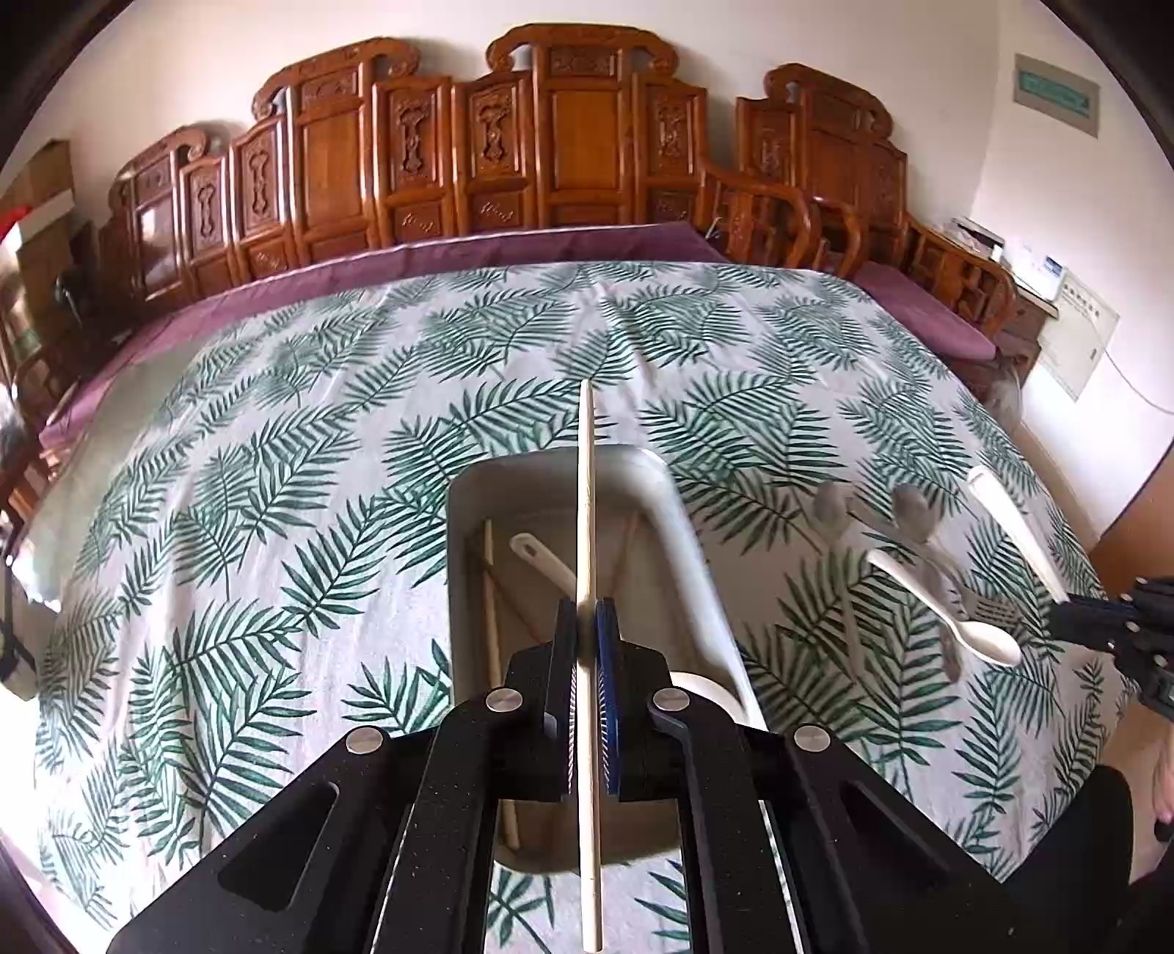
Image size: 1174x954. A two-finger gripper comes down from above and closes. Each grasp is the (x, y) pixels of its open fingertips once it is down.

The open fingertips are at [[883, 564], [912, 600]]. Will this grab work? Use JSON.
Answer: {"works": false, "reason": "too_narrow"}

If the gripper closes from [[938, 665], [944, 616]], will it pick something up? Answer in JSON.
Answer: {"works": false, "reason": "slips"}

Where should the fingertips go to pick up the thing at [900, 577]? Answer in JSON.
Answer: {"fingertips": [[897, 605], [923, 578]]}

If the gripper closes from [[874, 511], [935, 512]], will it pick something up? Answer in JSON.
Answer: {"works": true}

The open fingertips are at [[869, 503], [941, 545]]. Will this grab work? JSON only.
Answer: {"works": false, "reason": "slips"}

